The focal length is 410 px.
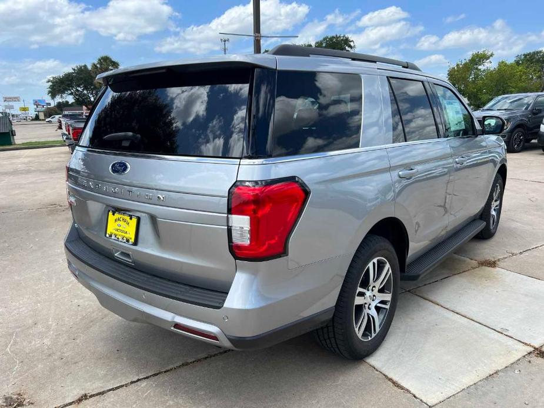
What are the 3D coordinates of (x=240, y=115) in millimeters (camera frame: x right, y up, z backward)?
(-156, 443, -2076)

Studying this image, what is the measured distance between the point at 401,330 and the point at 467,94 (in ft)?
117

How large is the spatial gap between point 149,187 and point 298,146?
82 cm

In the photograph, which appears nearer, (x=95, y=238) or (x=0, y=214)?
(x=95, y=238)

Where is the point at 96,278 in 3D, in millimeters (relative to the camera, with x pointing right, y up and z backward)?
(-1090, -466, -2580)

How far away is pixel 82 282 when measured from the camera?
2738 millimetres

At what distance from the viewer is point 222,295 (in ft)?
6.72

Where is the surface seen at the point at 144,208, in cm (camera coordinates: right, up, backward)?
(-68, -3, -222)

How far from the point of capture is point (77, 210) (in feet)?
9.32

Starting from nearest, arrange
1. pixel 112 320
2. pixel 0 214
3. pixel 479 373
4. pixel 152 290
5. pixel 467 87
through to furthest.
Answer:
pixel 152 290 → pixel 479 373 → pixel 112 320 → pixel 0 214 → pixel 467 87

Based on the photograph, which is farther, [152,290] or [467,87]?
[467,87]

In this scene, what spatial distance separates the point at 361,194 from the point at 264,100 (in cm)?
80

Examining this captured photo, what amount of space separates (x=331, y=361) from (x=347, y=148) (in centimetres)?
141

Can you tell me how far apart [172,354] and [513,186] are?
310 inches

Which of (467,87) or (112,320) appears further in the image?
(467,87)

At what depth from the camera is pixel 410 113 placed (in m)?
3.19

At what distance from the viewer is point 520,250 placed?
15.7 ft

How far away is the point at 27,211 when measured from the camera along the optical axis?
6887 millimetres

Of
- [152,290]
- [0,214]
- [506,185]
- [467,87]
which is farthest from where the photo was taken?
[467,87]

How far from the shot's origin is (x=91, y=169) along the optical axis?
102 inches

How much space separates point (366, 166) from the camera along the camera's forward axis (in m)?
2.51

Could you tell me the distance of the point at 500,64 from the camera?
31438 millimetres

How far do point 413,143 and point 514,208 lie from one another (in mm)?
4612
